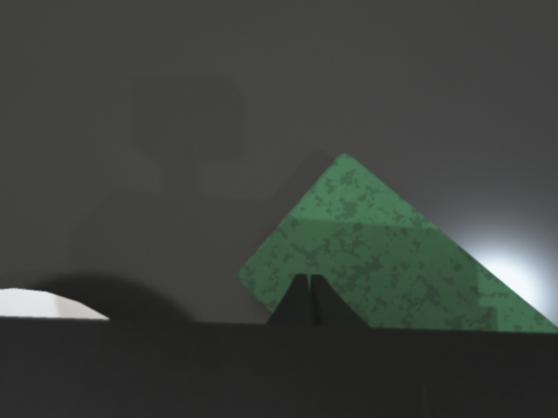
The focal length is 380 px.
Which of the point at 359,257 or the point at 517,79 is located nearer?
the point at 359,257

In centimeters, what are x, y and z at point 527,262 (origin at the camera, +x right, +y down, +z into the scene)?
(9.1, 2.0, 13.9)

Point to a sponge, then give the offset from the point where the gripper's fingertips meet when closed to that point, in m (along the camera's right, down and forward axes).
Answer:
(384, 260), offset (0.024, -0.005, 0.009)

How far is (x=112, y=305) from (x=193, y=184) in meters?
0.067

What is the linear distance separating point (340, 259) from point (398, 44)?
9.0 cm

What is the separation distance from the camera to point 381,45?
150 mm

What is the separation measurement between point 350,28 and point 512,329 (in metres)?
0.123

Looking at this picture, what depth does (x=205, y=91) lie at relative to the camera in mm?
165

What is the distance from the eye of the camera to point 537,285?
0.452 feet

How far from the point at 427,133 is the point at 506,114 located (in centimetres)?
2.8

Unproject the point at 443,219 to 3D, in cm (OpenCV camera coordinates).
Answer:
(6.3, 0.4, 14.5)

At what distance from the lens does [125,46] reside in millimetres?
173

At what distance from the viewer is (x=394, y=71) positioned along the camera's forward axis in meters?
0.149

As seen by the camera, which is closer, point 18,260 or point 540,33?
point 540,33

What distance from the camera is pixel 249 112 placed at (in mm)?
161

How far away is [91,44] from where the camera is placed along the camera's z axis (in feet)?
0.581

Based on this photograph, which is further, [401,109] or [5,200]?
[5,200]

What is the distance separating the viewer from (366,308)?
11.9 centimetres
